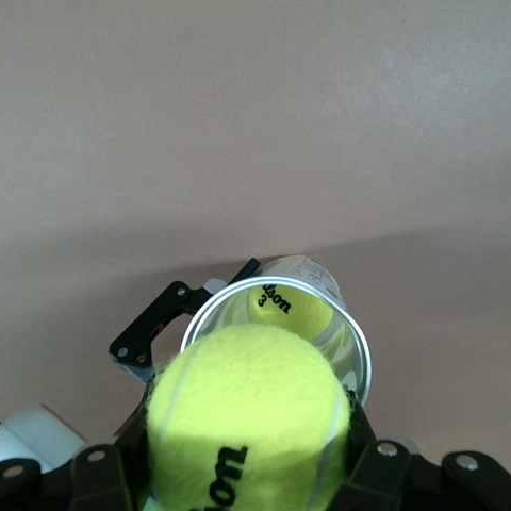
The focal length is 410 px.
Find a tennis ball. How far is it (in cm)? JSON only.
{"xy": [246, 412], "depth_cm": 11.1}
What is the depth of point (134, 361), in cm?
23.4
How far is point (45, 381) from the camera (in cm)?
38.2
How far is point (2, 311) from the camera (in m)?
0.367
